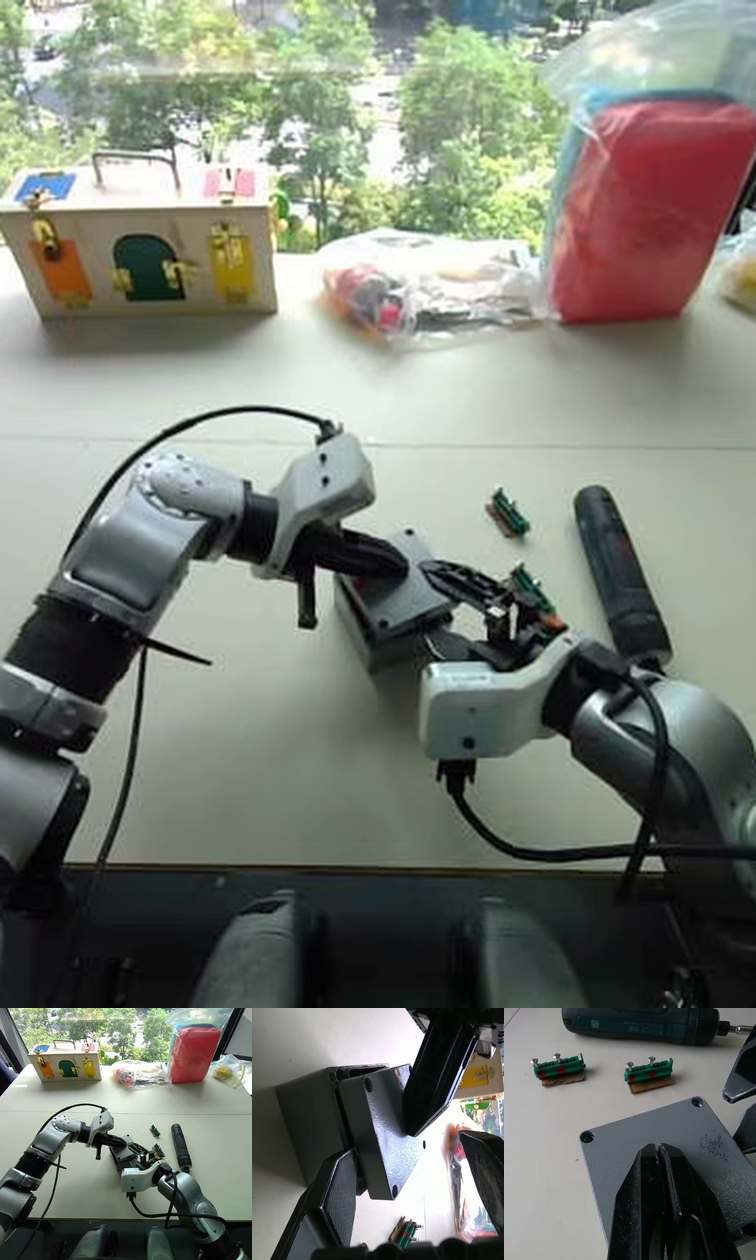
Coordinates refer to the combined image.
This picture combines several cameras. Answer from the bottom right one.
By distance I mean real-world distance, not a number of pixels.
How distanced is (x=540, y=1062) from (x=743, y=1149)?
0.715ft

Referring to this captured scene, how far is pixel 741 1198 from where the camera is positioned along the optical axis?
0.093 m

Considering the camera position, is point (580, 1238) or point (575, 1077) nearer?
point (580, 1238)

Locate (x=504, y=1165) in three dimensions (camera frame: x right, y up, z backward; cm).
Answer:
(-10.0, -2.5, -16.7)

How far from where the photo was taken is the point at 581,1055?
0.684 ft

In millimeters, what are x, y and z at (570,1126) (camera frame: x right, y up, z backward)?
(-53, 6, -186)

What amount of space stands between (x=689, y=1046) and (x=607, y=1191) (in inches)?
8.24

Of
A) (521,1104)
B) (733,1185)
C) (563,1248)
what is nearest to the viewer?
(733,1185)

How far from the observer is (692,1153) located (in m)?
0.106

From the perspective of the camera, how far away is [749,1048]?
3.69 inches

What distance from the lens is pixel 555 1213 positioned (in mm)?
148

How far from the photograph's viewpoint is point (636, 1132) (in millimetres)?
117

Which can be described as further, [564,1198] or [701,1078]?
[701,1078]

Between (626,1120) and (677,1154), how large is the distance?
47mm

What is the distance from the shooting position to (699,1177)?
0.073m

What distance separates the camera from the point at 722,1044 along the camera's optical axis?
0.244m

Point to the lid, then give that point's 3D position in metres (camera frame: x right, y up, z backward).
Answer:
[679,1139], at (0.027, -0.003, -0.111)

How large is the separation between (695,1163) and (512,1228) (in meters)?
0.130
